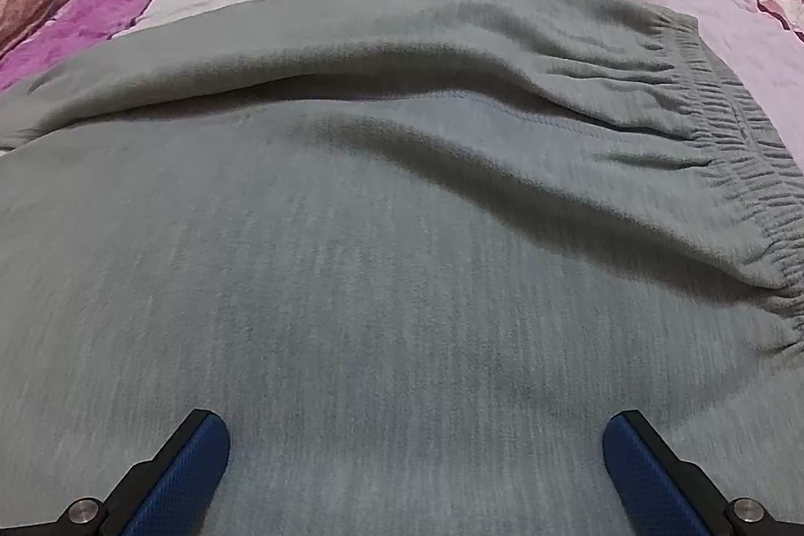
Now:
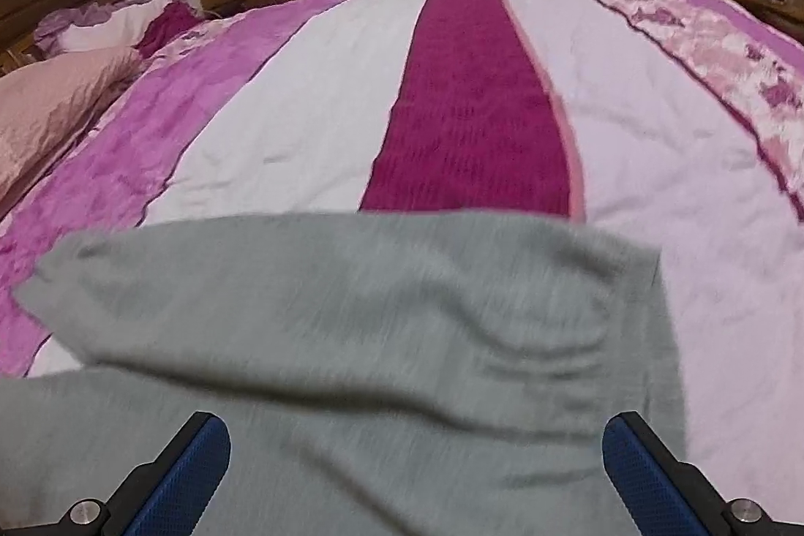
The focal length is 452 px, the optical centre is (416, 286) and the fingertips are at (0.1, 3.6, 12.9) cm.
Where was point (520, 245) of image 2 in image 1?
out of view
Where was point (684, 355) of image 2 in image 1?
[751, 90]
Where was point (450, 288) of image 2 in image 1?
[493, 9]
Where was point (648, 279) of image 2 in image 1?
[694, 34]
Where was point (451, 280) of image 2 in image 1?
[492, 4]
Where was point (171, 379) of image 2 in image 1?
[128, 112]
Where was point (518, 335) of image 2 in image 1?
[580, 47]
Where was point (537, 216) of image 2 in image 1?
out of view
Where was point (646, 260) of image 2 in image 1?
[687, 22]
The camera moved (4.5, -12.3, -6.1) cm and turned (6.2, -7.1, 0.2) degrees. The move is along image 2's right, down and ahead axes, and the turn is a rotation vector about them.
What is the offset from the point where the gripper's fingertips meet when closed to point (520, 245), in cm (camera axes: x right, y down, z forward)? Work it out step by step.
Same point in image 1: out of view, so can't triangulate
Depth ≈ 29.0 cm
Right of the camera ≈ 6.9 cm
Down from the camera ≈ -2.7 cm
Offset = (right, down, depth) - fingertips = (6.9, -2.7, 29.0) - (0.1, 3.6, 12.9) = (6.8, -6.3, 16.1) cm
Between the fingers? no
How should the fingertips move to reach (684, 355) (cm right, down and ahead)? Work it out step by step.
Same point in image 1: (751, 90)
Lens distortion: too large to triangulate
Depth ≈ 22.2 cm
Right of the camera ≈ 15.3 cm
Down from the camera ≈ 3.9 cm
Offset = (right, down, depth) - fingertips = (15.3, 3.9, 22.2) - (0.1, 3.6, 12.9) = (15.2, 0.3, 9.3) cm
Between the fingers? no
